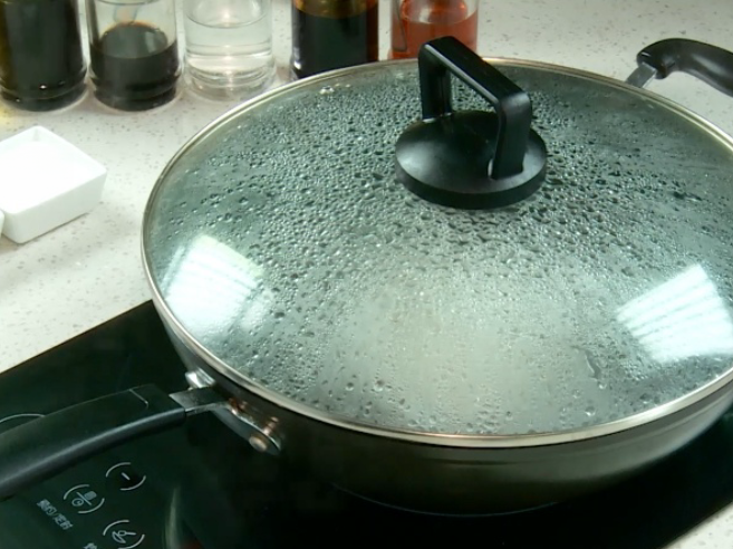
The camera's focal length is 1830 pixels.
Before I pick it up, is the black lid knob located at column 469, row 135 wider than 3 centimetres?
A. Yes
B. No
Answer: A.
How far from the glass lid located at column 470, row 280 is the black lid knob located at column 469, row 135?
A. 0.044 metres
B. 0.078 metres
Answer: B.
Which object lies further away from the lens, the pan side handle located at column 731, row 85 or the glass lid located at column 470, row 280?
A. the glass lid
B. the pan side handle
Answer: B.
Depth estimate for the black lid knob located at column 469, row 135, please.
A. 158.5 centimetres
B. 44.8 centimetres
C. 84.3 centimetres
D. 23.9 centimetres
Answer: C.
